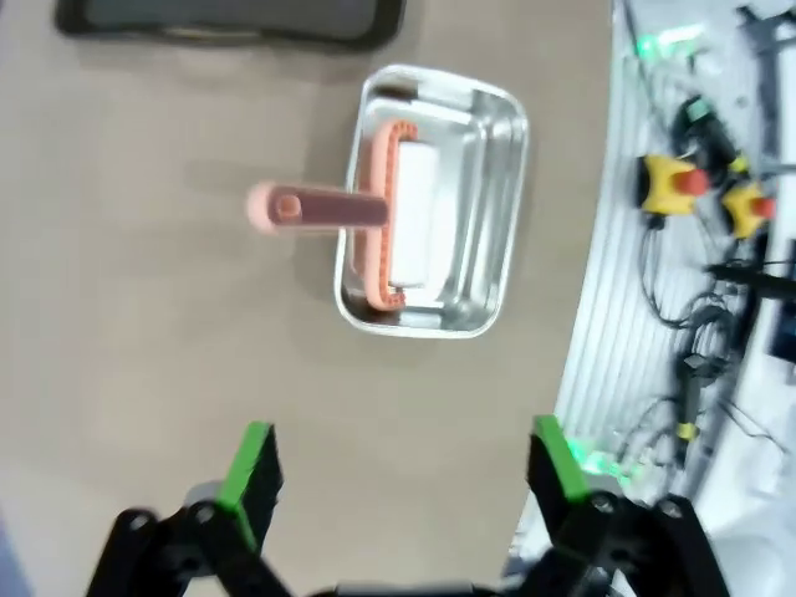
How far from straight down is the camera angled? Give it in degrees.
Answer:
19
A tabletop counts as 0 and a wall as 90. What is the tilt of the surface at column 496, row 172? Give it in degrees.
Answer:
84
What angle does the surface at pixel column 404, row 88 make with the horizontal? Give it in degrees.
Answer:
84
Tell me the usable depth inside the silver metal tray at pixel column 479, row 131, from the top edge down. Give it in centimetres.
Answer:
6
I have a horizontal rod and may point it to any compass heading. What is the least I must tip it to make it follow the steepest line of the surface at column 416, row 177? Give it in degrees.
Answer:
3
